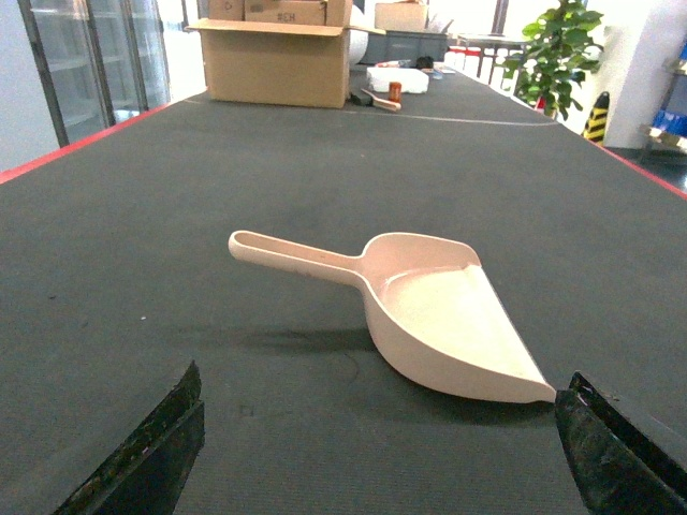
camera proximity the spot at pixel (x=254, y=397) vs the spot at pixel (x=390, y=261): The spot at pixel (x=254, y=397).
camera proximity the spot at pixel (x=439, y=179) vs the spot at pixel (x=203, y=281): The spot at pixel (x=203, y=281).
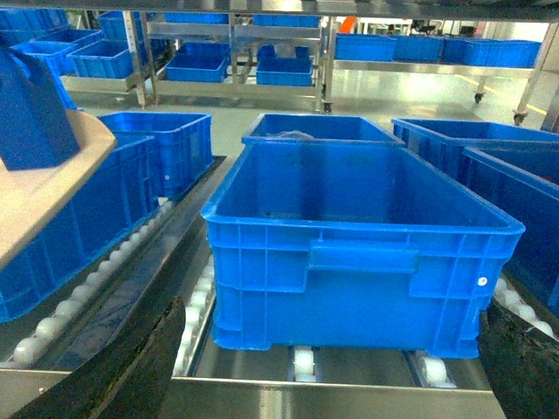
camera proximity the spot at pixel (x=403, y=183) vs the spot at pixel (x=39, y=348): The spot at pixel (x=39, y=348).
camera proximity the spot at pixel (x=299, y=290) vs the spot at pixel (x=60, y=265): The spot at pixel (x=299, y=290).
